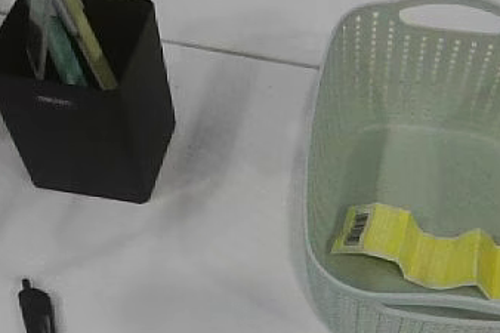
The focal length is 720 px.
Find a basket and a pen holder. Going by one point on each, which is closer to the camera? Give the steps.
Basket: at (462, 128), depth ≈ 50.9 cm
Pen holder: at (88, 141), depth ≈ 41.6 cm
Depths: 41.6 < 50.9
Answer: pen holder
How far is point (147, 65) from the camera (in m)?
0.42
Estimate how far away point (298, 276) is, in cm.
44.3
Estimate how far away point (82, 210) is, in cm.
45.8
